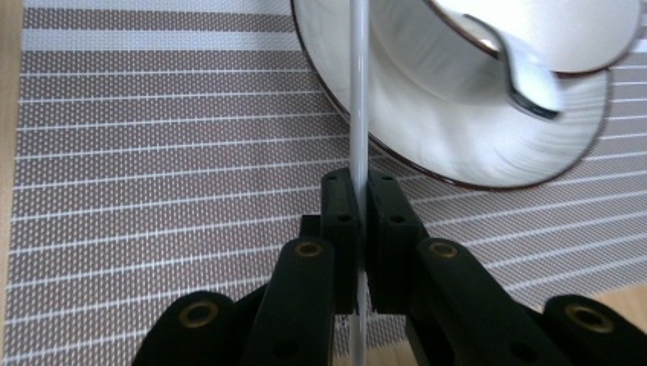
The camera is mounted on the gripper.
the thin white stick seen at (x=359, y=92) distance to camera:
0.097 m
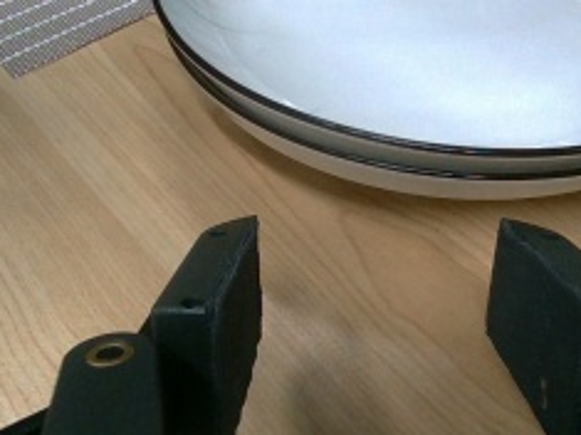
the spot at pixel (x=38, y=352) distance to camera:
0.131 m
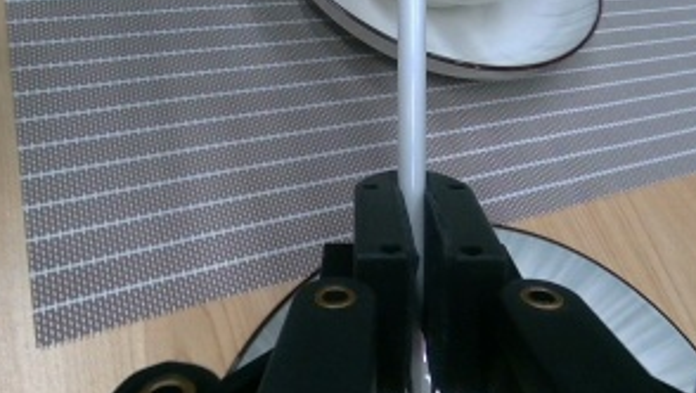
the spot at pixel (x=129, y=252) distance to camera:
0.186 m
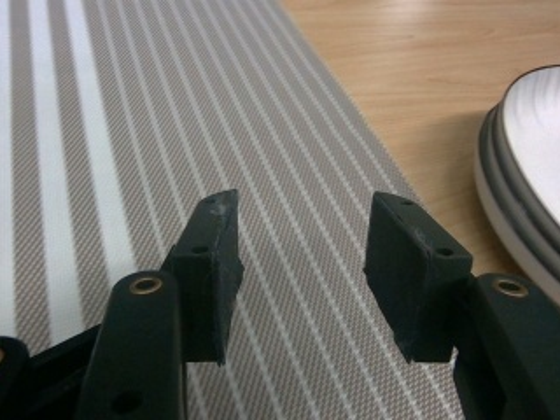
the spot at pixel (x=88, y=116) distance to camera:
0.204 m
